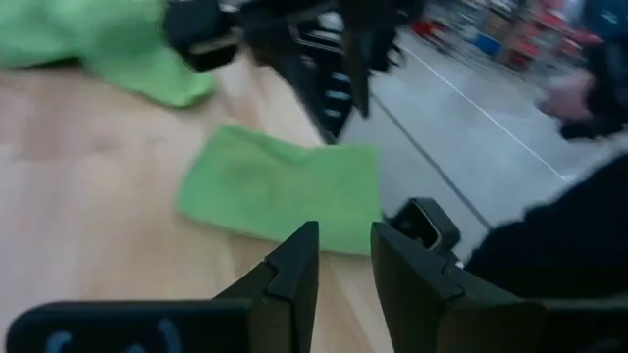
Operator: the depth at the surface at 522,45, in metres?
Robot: 3.943
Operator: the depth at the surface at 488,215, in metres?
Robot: 1.906
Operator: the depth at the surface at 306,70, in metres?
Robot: 0.208
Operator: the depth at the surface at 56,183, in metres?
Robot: 0.219
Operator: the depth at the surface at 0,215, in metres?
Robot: 0.190
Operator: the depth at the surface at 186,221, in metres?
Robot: 0.234
